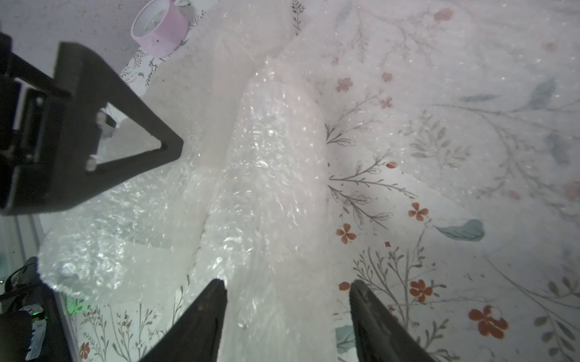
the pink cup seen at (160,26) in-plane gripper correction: left by 19.5 cm, then up by 14.1 cm
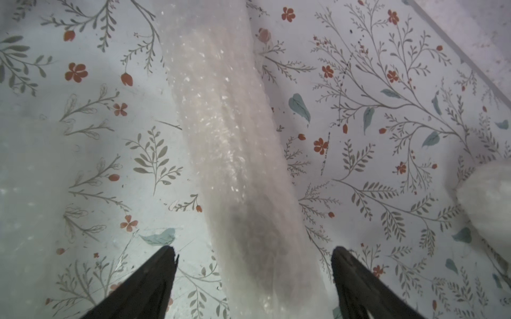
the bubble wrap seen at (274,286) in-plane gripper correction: right by 1.2 cm, then down by 2.8 cm
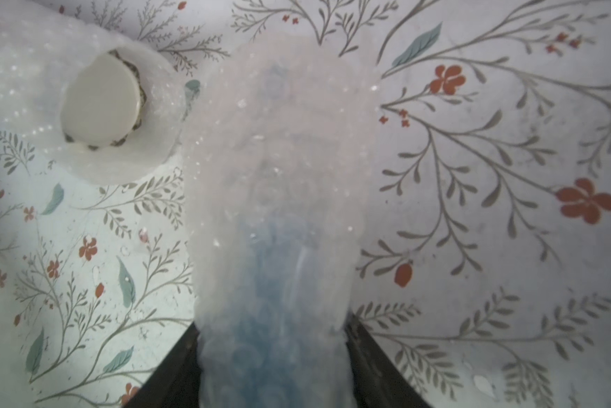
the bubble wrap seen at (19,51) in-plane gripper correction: left by 12.0 cm, then up by 9.4 cm
